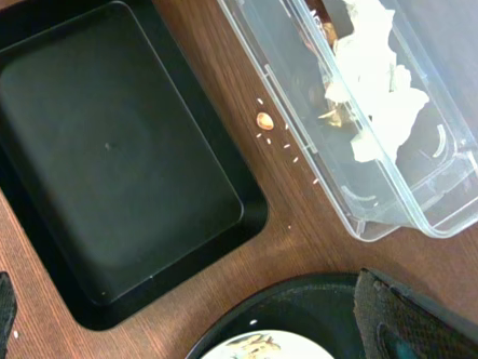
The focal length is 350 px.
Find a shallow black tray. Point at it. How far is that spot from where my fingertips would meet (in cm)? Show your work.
Where the fingertips would meet: pixel (184, 289), depth ≈ 9.5 cm
Shallow black tray: pixel (108, 149), depth ≈ 33.0 cm
Forward = object depth - fingertip depth = 33.0 - 9.5 = 23.5 cm
Right of the fingertips ≈ -7.4 cm
Down from the fingertips ≈ -4.8 cm
Straight-line distance = √(forward² + right² + down²) = √(23.5² + (-7.4)² + (-4.8)²) = 25.1 cm
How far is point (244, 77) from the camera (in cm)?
36.7
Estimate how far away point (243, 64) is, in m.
0.37
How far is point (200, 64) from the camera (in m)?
0.36
